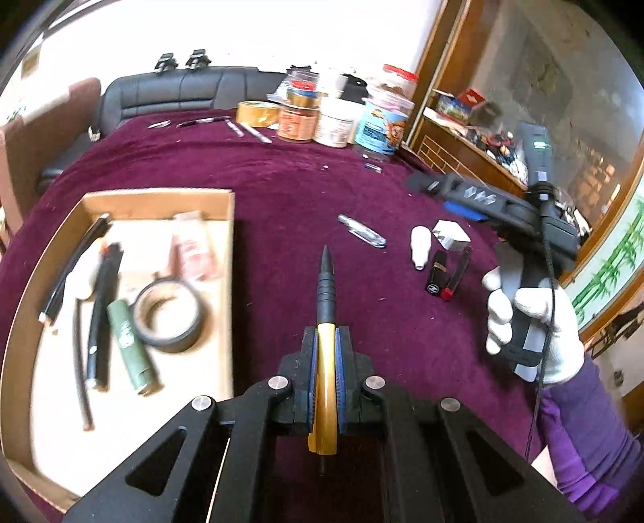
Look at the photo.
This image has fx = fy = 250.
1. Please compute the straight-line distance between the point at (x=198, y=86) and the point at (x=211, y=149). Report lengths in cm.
It comes to 111.1 centimetres.
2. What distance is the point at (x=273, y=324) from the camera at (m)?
It's 0.193 metres away.
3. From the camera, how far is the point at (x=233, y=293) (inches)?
7.9 inches from the camera.
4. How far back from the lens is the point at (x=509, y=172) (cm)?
Depth: 74.7 centimetres.
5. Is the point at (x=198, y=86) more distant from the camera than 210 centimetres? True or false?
False.
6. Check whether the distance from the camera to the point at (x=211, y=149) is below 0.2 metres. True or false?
False.
